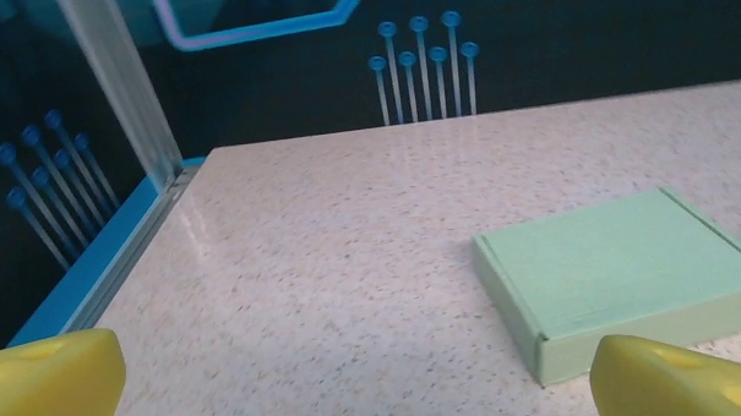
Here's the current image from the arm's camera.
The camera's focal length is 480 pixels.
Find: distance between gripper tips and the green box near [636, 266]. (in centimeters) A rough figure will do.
28
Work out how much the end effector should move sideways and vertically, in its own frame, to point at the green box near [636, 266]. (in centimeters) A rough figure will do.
right: 18 and down: 11
